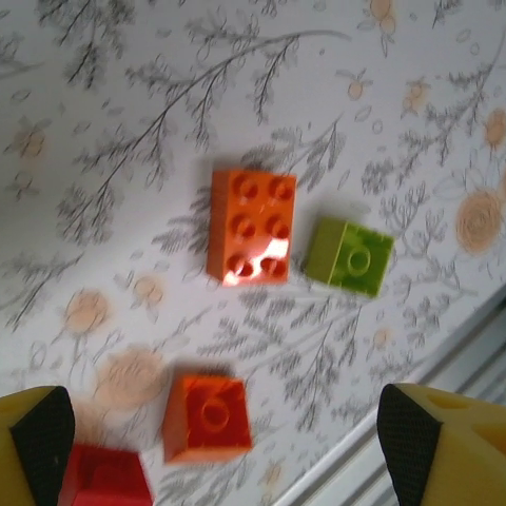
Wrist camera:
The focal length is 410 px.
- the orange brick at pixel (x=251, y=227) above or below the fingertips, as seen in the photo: above
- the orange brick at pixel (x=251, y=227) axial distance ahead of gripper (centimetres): 8.8
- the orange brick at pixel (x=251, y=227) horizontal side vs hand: right
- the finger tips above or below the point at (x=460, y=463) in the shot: above
